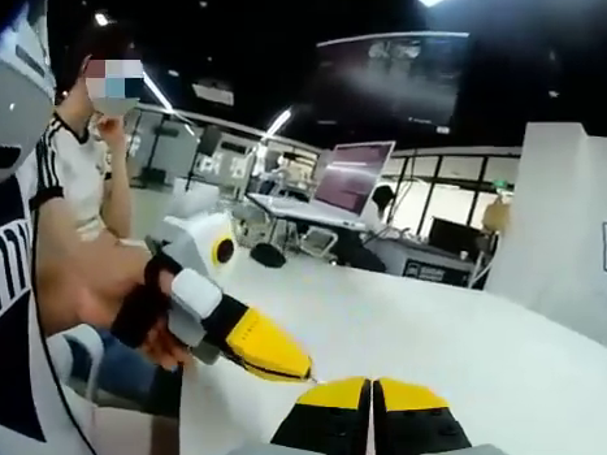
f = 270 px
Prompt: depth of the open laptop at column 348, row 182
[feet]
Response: 2.7

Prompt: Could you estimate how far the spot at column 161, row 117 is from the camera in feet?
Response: 16.4

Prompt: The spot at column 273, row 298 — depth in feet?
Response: 1.4

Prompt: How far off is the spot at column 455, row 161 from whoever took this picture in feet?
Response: 12.8

